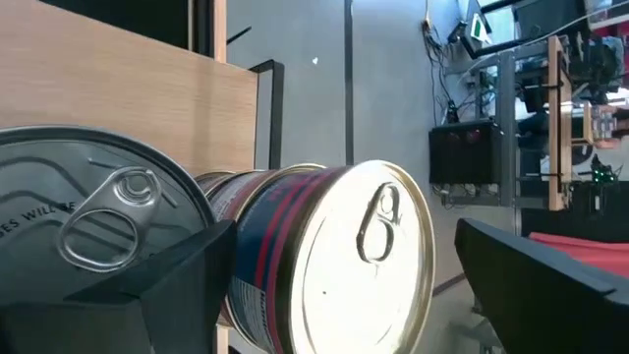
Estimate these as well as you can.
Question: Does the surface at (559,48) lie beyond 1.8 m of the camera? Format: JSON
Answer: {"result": true}

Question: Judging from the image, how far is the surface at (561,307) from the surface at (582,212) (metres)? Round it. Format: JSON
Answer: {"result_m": 3.1}

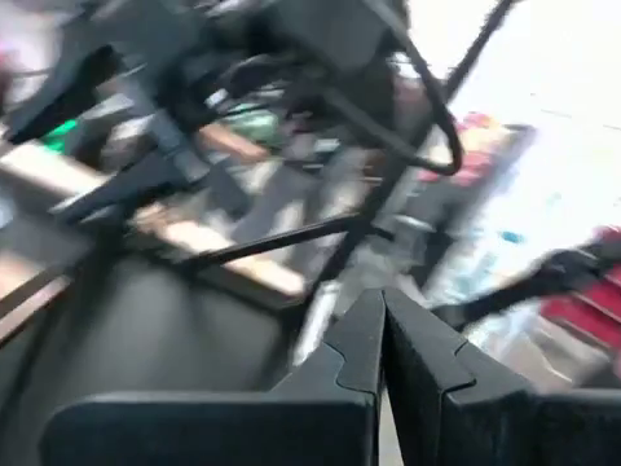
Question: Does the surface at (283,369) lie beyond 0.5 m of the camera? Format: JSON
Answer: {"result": true}

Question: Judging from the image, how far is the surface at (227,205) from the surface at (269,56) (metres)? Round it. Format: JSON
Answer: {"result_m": 0.1}

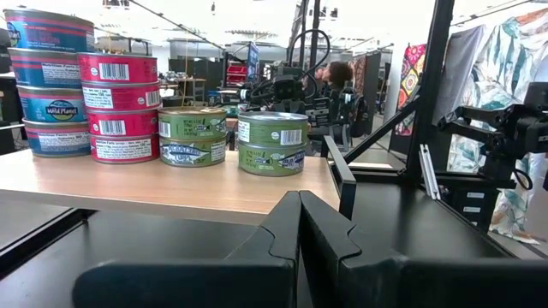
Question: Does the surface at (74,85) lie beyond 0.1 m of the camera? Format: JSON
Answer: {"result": true}

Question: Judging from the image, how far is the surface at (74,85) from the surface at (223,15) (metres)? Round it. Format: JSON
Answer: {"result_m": 4.5}

